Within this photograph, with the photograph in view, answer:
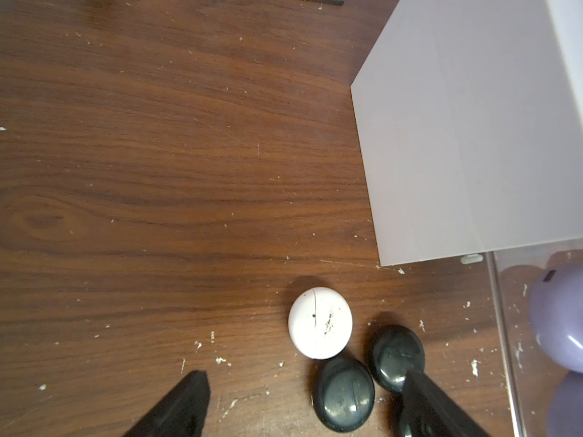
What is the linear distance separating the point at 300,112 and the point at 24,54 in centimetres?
20.1

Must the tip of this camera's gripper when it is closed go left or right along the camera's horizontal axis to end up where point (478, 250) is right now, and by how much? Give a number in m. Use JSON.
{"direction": "right", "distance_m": 0.095}

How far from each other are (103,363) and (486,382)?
0.321 meters

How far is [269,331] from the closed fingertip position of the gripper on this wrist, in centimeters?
9.8

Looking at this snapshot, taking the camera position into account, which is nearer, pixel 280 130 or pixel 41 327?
pixel 41 327

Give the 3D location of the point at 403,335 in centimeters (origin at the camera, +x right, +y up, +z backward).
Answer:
(9.1, -8.8, -18.9)

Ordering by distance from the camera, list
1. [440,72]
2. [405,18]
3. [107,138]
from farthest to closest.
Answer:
1. [107,138]
2. [405,18]
3. [440,72]

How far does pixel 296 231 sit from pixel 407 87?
0.126 meters

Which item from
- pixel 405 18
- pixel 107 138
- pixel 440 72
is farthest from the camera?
pixel 107 138

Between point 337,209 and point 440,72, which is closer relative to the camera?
point 440,72

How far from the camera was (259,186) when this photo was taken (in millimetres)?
206

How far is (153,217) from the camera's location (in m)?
0.184

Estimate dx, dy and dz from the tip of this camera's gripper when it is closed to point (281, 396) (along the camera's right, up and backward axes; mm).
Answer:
(-12, -69, -85)

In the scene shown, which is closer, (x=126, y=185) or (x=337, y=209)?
(x=126, y=185)

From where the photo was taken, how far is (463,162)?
0.132 meters

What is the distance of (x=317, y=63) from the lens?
0.244 meters

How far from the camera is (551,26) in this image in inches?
3.70

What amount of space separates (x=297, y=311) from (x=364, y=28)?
0.908ft

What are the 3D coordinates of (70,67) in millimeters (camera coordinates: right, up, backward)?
(-160, 102, -193)

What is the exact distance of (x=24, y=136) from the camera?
17.7 centimetres

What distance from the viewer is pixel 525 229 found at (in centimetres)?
10.3

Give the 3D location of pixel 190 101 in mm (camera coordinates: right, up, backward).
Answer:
(-81, 88, -208)

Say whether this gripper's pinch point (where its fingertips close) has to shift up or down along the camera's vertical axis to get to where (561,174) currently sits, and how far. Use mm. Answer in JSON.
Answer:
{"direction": "up", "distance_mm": 72}

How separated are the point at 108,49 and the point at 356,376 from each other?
0.974 feet

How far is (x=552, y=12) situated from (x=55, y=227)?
279 millimetres

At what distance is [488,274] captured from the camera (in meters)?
0.243

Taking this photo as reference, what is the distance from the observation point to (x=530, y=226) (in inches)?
4.01
